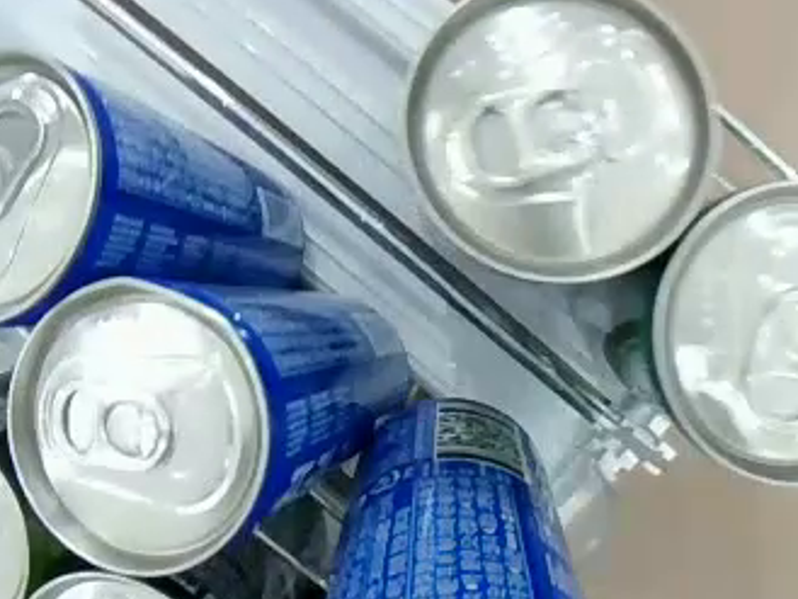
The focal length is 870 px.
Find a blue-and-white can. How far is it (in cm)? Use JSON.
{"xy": [178, 411], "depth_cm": 14.5}
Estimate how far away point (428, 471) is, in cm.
16.9
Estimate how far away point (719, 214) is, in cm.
13.7
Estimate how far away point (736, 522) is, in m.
0.290
